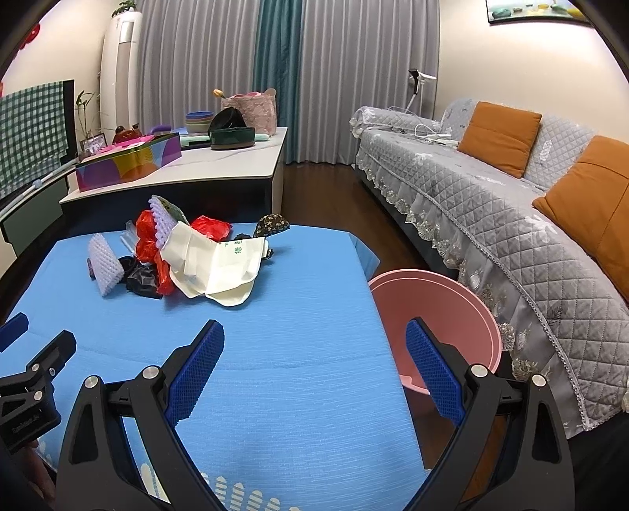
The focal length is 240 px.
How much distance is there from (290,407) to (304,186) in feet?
5.011

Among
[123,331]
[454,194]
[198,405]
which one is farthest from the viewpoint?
[454,194]

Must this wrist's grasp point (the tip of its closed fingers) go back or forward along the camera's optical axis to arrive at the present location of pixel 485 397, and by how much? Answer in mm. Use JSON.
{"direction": "back", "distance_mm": 78}

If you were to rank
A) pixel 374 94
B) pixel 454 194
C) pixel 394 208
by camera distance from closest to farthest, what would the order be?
pixel 454 194
pixel 394 208
pixel 374 94

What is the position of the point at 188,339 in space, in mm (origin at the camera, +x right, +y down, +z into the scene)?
(-139, 90, 230)

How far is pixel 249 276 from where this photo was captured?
280 mm

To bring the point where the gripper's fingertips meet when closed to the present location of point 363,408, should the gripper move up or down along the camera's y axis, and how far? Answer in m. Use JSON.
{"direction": "down", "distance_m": 0.098}

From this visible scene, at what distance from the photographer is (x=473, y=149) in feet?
3.416

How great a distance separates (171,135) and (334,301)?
1.924 feet

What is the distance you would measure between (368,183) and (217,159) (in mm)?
1107

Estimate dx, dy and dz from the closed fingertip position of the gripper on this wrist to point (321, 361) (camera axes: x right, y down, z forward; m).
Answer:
(0.006, 0.065, 0.096)

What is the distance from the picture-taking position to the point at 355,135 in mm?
1528

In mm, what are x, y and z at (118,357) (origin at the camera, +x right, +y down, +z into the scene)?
(-222, 113, 190)

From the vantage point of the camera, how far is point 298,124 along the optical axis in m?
1.899

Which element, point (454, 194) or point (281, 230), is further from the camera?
point (454, 194)

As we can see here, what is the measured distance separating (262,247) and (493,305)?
0.545 m

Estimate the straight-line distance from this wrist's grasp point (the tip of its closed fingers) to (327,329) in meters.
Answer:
0.136

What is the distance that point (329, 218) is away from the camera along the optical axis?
1.196 meters

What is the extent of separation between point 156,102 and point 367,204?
215.1 cm

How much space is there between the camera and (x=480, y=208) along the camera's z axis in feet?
1.658

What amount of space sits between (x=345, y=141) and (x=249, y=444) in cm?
228.2

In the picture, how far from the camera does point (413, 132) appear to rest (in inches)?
58.26

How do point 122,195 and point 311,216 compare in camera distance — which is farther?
point 311,216

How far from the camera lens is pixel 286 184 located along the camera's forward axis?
160.6cm

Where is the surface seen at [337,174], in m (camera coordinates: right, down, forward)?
(0.191, -0.685, 1.892)

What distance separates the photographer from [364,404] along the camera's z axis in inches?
7.34

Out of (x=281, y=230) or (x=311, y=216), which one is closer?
(x=281, y=230)
